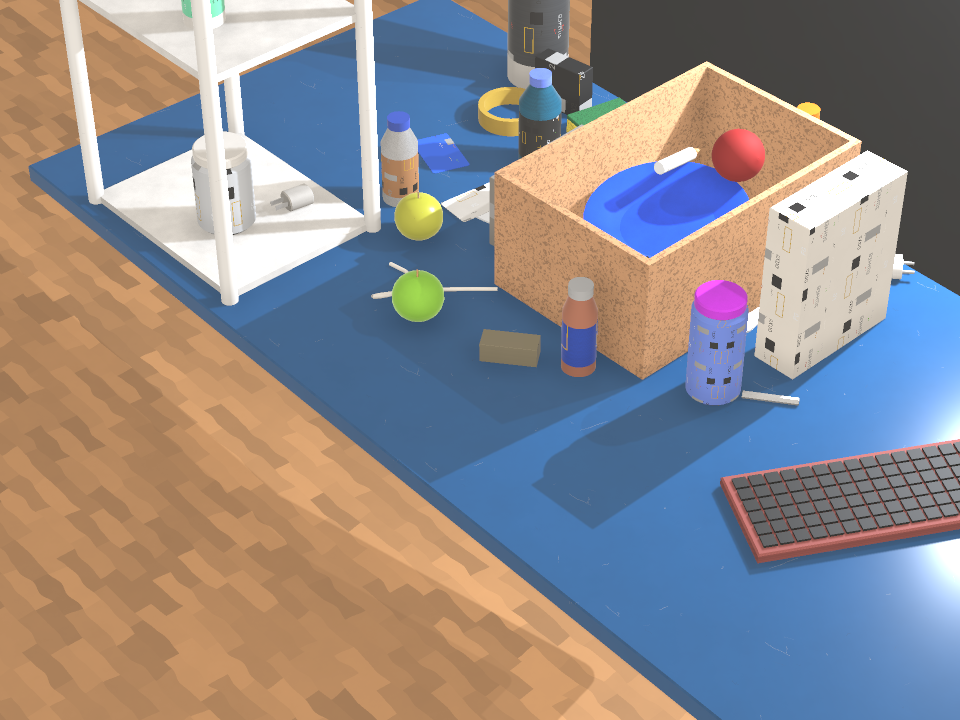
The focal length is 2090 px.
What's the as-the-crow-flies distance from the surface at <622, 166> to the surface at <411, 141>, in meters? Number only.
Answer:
0.28
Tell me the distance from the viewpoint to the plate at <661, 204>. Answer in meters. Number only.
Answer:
2.65
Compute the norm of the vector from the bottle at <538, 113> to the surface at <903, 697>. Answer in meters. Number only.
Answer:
1.01
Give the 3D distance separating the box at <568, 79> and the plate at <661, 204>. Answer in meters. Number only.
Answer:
0.35
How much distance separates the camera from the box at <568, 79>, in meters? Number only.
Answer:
2.92
